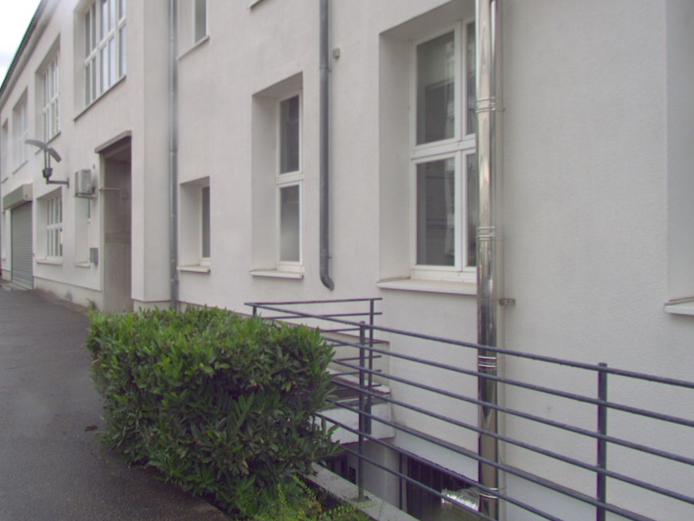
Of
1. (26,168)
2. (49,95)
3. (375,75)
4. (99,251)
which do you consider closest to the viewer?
(375,75)

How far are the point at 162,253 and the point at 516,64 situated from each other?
7.64 metres

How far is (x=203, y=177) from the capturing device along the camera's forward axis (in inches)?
434

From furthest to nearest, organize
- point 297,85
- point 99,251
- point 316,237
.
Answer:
point 99,251 > point 297,85 > point 316,237

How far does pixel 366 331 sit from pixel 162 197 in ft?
19.2

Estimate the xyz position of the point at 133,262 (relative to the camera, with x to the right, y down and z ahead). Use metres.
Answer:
(-3.91, 0.05, 11.62)

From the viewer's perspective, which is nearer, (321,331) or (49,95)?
(321,331)

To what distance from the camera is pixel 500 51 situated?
5.25 metres

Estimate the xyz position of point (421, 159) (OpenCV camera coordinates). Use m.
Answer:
(0.73, -1.00, 6.85)

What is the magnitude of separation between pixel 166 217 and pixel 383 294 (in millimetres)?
5970

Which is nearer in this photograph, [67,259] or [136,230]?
[136,230]

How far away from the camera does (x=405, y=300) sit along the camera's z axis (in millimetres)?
6357

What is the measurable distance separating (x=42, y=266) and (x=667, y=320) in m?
19.5

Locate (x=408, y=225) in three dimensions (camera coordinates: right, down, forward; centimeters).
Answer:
(59, -34, 679)

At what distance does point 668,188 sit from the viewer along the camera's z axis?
4.38 m

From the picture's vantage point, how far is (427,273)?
21.7 feet

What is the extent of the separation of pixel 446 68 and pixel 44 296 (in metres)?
14.8

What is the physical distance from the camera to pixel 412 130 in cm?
681

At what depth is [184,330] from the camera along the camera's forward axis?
1080 centimetres

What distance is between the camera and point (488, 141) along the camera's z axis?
20.0 ft

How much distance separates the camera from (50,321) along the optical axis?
38.5ft

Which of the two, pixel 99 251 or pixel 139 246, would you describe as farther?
pixel 99 251

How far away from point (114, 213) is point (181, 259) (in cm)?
348
